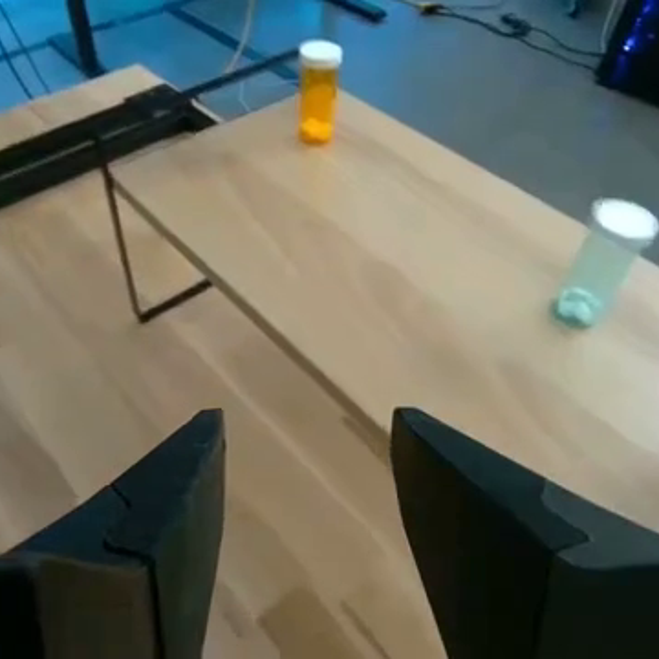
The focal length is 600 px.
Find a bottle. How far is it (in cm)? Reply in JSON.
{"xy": [623, 226], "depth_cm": 25.9}
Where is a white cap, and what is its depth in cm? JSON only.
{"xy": [321, 55], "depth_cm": 37.0}
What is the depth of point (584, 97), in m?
2.43
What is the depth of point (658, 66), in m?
2.32
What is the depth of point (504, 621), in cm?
6.8
